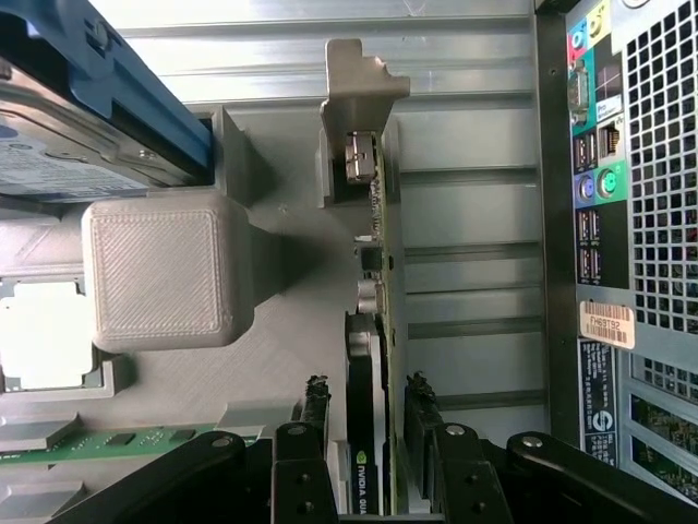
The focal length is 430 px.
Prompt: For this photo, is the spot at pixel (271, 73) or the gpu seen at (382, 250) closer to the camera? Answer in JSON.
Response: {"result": "gpu seen at (382, 250)"}

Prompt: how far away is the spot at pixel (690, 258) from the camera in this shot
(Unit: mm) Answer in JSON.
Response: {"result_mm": 144}

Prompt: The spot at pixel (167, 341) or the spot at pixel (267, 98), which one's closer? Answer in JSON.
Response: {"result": "spot at pixel (167, 341)"}

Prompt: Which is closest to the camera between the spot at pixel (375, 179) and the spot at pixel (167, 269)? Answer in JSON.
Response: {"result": "spot at pixel (167, 269)"}

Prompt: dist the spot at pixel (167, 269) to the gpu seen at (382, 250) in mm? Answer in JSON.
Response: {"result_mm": 77}

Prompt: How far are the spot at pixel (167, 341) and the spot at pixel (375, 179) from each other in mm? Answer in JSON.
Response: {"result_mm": 88}

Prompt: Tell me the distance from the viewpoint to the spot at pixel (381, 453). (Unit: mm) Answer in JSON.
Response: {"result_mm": 145}

